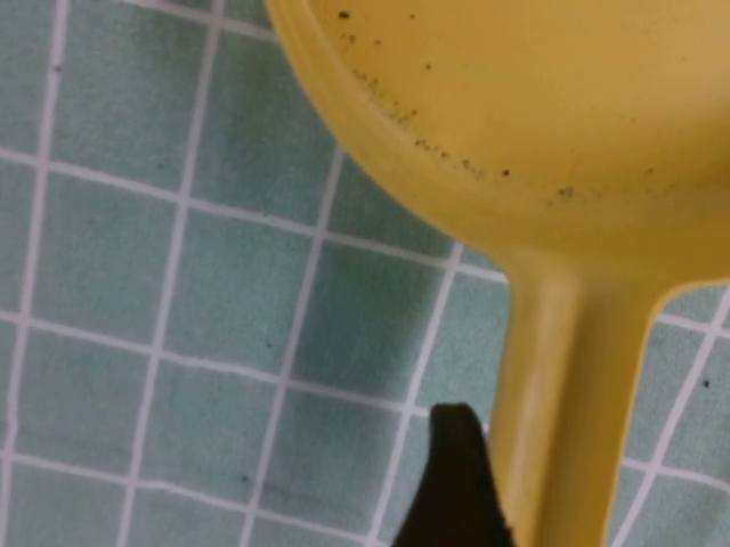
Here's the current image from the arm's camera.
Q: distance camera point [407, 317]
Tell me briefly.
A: Estimated at 19.7 centimeters.
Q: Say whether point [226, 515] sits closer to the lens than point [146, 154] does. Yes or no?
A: no
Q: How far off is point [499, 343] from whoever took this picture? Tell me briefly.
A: About 19.9 centimeters from the camera.
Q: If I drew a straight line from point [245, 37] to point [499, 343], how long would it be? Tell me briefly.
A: Around 10.9 centimeters, point to point.
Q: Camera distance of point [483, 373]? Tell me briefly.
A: Roughly 20.1 centimeters from the viewpoint.
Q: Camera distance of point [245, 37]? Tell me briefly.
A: The depth is 17.9 centimeters.
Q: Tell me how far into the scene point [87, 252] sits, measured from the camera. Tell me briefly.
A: Depth: 19.7 centimeters.
